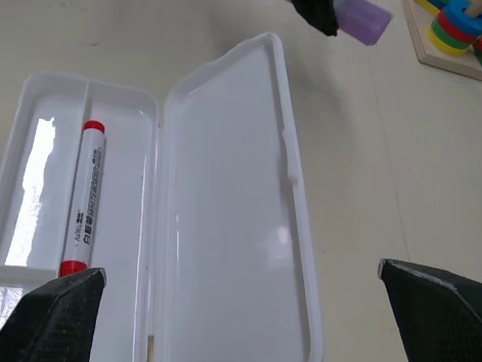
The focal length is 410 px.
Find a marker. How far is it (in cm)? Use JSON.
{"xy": [84, 205], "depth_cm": 22.7}
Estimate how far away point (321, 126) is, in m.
0.338
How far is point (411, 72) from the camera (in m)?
0.421
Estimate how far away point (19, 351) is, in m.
0.063
